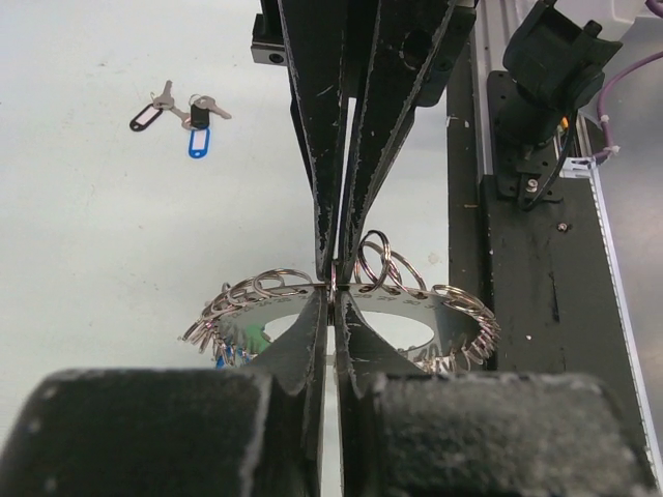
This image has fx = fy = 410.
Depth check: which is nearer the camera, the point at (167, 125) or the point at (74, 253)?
the point at (74, 253)
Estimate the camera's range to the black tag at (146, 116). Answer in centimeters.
approx. 49 cm
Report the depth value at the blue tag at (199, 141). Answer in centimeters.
approx. 48 cm
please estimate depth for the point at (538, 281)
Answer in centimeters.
approx. 39 cm
